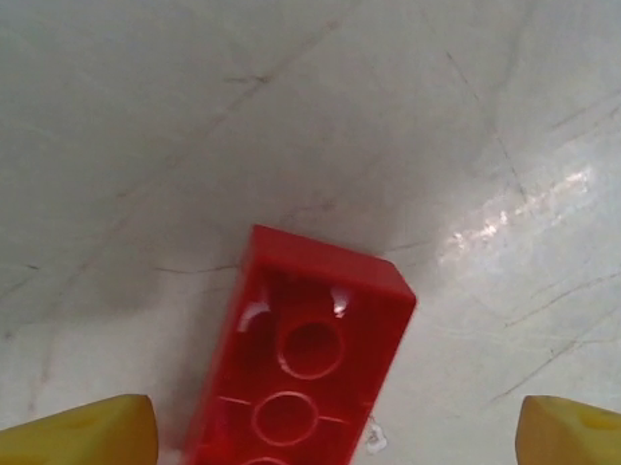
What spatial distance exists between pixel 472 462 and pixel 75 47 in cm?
13.8

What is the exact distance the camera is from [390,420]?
0.134m

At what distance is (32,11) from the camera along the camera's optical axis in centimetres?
9.5

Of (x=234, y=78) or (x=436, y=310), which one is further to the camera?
(x=436, y=310)

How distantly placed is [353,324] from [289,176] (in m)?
0.034

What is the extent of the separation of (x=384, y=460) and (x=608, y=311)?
6.9 centimetres

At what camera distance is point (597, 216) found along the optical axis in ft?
0.400

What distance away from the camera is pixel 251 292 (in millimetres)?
95

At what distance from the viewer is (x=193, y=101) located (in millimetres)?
103

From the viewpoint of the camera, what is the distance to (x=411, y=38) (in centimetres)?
10.4

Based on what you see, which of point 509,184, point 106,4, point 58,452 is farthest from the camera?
point 509,184

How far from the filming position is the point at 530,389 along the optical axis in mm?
136

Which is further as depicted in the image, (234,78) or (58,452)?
(234,78)

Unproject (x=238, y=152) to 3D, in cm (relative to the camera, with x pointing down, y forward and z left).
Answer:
(-1.6, 10.7, 1.5)

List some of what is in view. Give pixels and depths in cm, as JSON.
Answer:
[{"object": "long red lego", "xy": [294, 412], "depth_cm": 10.4}, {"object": "marbled table", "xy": [313, 63], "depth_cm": 10.3}]

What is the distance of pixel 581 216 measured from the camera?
0.121 metres

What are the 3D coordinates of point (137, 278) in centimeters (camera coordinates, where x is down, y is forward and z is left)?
(1.0, 11.4, 3.7)

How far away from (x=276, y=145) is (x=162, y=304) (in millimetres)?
43
